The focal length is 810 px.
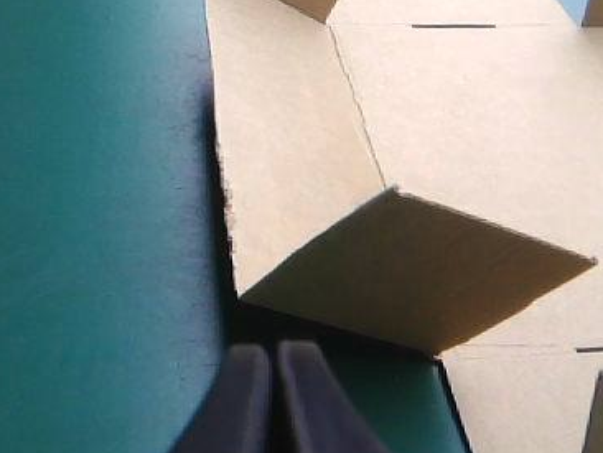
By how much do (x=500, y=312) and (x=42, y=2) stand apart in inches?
14.73

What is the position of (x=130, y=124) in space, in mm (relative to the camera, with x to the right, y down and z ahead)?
(-96, -57, 452)

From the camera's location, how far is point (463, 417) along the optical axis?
0.329 metres

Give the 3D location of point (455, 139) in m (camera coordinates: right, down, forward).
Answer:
(0.090, -0.051, 0.480)

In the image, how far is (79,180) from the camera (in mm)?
411

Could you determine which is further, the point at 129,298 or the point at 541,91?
the point at 541,91

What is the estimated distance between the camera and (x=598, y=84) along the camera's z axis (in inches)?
21.39

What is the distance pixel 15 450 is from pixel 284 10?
314 millimetres

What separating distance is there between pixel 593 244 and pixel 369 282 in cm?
17.4

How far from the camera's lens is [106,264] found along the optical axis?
1.223 ft

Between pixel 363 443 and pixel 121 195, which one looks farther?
pixel 121 195

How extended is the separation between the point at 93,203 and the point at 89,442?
13.5 cm

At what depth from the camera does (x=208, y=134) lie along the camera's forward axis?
449 millimetres

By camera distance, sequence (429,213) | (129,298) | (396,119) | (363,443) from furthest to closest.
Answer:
1. (396,119)
2. (129,298)
3. (429,213)
4. (363,443)

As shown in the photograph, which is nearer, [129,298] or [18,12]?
[129,298]

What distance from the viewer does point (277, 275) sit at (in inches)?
11.63

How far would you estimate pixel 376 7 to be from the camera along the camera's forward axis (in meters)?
0.585

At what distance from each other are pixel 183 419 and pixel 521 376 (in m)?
0.143

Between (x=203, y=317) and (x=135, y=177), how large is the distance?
0.332ft

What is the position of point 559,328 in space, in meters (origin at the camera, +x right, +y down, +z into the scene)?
(0.116, 0.046, 0.377)

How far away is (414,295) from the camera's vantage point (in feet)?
1.003

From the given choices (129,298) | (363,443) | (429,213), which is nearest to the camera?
(363,443)

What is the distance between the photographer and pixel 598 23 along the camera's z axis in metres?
0.589
